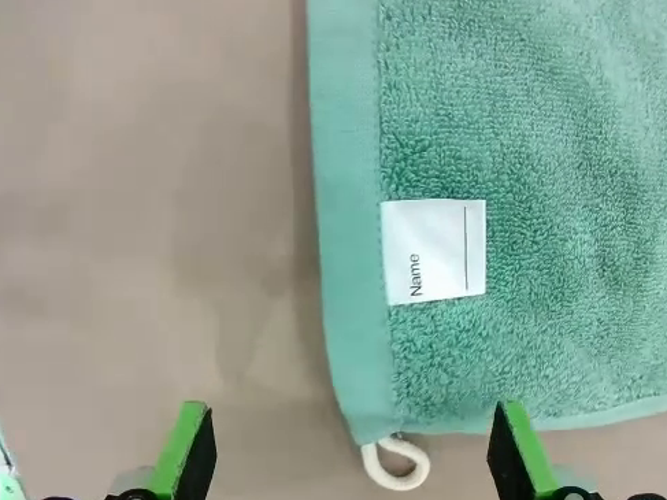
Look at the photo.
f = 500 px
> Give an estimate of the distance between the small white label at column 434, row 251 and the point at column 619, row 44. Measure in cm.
They're about 9.4 cm apart.
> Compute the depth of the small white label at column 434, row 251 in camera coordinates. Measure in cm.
14.9 cm from the camera.
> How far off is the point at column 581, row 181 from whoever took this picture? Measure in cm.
That's 14.5 cm.
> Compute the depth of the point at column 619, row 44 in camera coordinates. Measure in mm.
I'd say 134 mm.
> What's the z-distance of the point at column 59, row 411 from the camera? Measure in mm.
About 162 mm from the camera.
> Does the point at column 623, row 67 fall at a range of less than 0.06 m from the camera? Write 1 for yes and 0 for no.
0
